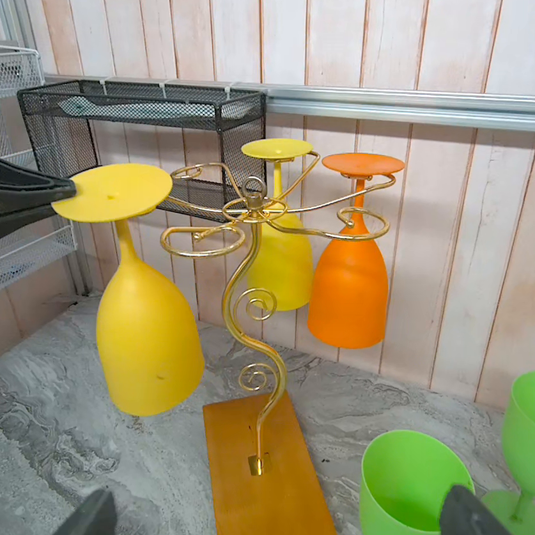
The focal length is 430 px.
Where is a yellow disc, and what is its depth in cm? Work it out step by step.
Position in the image: (121, 190)
Opposite edges: (69, 198), (172, 185)
Apparent span = sqrt((172 - 69)^2 + (198 - 185)^2) = 104 px
Actual span ≈ 6.5 cm
Depth = focal length * actual span / apparent span = 430 * 6.5 / 104 = 26.9 cm
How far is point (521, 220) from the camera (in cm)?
52.7
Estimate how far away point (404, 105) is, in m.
0.520
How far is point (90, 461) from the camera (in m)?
0.547
